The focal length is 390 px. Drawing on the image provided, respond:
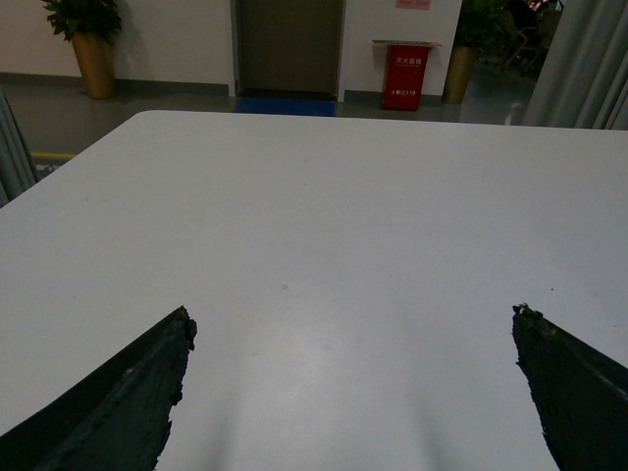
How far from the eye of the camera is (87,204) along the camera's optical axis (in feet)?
1.236

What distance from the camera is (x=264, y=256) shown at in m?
0.311

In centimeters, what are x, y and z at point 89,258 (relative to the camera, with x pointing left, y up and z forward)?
(17.3, -1.3, 30.1)

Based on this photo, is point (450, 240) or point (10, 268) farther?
point (450, 240)

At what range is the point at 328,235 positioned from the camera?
341mm

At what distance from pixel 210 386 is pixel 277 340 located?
0.047 m

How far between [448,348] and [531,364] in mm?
148

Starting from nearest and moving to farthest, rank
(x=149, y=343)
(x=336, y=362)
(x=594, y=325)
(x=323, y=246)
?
(x=149, y=343)
(x=336, y=362)
(x=594, y=325)
(x=323, y=246)

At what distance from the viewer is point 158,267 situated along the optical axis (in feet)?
0.963

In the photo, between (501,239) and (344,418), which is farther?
(501,239)

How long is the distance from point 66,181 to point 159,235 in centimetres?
17.6

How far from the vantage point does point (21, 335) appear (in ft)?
0.762

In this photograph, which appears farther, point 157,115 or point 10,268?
point 157,115

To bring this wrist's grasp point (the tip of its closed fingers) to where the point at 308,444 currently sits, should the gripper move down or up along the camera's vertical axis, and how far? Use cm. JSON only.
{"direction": "down", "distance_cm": 7.3}

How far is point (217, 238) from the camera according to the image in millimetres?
332

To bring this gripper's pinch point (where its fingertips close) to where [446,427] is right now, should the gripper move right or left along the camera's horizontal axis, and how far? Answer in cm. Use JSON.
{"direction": "right", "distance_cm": 5.6}

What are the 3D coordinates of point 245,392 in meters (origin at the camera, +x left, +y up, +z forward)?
(0.035, -0.079, 0.203)

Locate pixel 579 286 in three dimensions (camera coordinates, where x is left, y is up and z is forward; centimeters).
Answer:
(-20.2, -3.4, 29.5)

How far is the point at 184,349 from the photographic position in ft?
0.311

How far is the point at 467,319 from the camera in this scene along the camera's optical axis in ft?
0.845

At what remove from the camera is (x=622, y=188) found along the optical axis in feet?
1.510

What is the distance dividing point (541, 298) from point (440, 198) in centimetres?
16.5

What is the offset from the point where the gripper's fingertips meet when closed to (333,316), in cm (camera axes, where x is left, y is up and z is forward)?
(-0.4, -2.7, 15.3)

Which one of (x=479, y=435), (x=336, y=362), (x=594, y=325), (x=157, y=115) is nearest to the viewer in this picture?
(x=479, y=435)

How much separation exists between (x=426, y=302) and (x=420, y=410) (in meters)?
0.088

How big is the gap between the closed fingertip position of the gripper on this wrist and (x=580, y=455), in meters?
0.056

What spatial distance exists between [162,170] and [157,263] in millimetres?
194
